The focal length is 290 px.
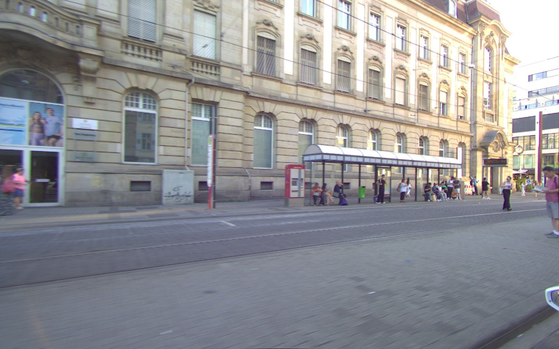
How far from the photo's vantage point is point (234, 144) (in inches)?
653

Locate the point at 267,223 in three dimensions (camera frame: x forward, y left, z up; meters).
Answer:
(8.46, 0.43, -1.34)

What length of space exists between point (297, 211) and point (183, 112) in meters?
8.11

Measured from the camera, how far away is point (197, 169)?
15344 millimetres

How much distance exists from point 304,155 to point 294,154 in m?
4.90

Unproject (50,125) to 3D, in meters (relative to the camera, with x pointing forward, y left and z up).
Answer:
(12.42, 10.00, 2.13)

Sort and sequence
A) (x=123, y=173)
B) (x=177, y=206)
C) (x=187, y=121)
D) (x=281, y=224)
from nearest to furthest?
(x=281, y=224) < (x=177, y=206) < (x=123, y=173) < (x=187, y=121)

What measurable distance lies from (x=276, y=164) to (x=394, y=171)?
38.8 feet

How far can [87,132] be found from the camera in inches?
498

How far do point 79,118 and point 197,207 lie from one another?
21.7 feet

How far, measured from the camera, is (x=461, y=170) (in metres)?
31.2

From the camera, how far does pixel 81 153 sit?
12579 millimetres

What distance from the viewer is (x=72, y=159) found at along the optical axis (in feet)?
40.9

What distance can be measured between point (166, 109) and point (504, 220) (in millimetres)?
14672

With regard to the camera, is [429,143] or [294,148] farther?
[429,143]

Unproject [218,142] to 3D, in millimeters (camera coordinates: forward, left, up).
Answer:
(16096, 3568, 1857)

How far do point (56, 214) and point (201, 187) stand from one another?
284 inches

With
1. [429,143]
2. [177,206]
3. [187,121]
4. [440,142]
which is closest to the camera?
[177,206]

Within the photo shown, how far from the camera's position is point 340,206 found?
524 inches

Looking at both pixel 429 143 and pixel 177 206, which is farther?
pixel 429 143

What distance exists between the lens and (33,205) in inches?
457

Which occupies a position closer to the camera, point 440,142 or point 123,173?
point 123,173

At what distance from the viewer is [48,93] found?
12350 millimetres
